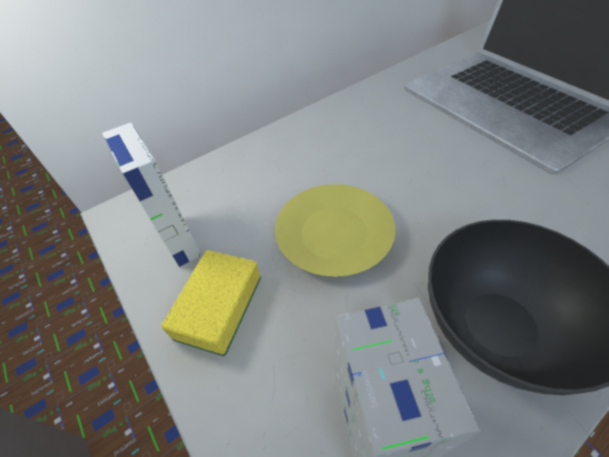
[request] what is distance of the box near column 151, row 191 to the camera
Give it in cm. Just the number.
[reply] 39.4
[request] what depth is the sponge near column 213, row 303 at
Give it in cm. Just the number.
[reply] 41.1
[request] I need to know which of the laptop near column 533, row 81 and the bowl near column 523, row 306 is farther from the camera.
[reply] laptop
